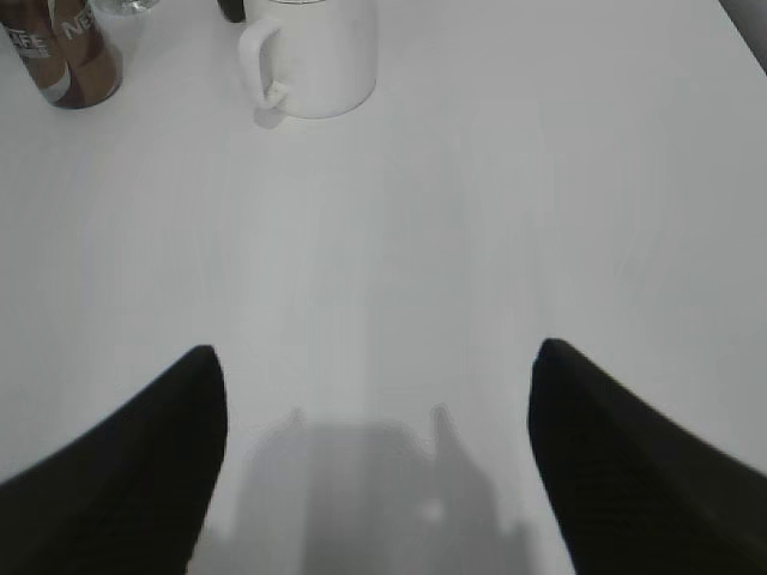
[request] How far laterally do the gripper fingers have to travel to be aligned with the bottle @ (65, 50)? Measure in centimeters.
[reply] Left 20.1cm.
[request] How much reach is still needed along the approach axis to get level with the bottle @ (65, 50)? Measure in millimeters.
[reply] 320mm.
